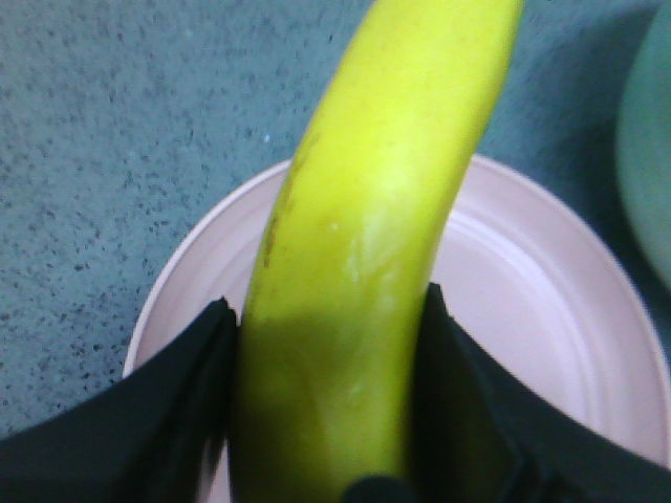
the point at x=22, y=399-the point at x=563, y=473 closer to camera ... point at x=563, y=473
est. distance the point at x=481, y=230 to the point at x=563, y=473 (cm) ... 16.8
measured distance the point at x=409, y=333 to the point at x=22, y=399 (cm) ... 16.4
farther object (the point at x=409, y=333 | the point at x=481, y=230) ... point at x=481, y=230
